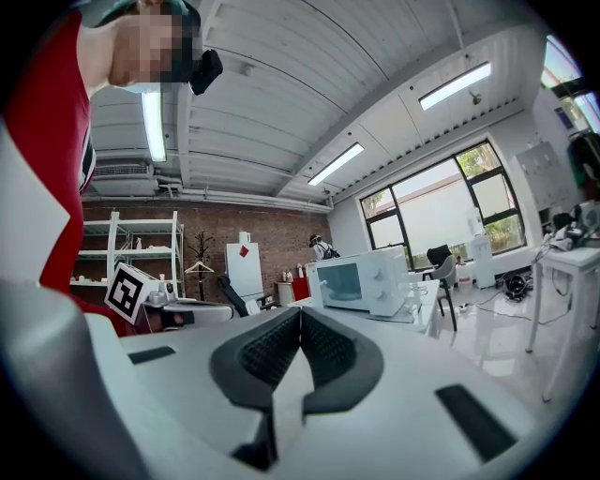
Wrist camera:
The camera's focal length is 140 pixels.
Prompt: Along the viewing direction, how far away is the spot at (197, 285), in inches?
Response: about 82.7 inches

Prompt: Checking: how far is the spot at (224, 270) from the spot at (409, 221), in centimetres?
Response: about 408.7 centimetres

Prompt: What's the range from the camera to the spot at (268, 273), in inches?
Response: about 117.5 inches

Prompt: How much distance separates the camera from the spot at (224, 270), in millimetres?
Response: about 2473 millimetres

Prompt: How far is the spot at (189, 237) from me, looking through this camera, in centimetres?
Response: about 222.8 centimetres

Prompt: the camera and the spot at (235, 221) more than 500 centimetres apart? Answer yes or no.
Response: no

